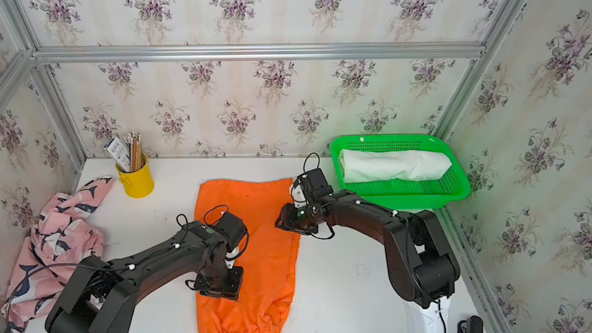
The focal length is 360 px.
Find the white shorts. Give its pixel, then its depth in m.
(354, 166), 1.127 m
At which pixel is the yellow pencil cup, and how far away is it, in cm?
(139, 183), 106.5 cm
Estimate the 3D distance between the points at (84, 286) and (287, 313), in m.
0.532
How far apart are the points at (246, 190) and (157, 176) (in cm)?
29.6
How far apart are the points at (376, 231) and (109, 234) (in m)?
0.736
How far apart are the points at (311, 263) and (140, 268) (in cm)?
57.8
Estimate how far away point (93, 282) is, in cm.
50.0
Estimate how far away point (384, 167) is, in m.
1.121
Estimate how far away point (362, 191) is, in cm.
112.6
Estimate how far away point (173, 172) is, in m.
1.209
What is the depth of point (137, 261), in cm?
53.2
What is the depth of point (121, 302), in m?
0.454
